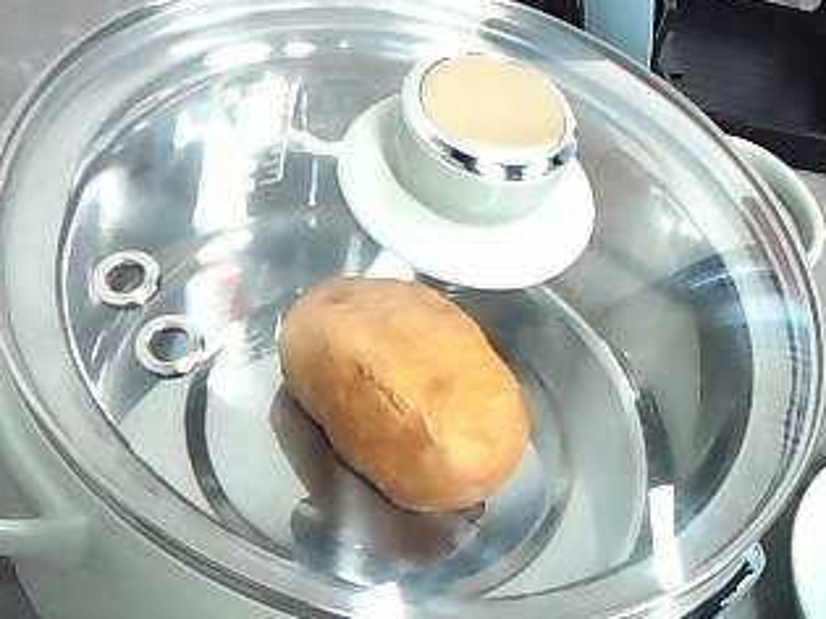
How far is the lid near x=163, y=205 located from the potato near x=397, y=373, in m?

0.094

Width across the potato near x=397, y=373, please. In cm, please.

6.1

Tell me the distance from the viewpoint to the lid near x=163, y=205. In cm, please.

38.3

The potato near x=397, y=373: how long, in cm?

9.1

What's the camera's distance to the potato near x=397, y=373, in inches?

14.6

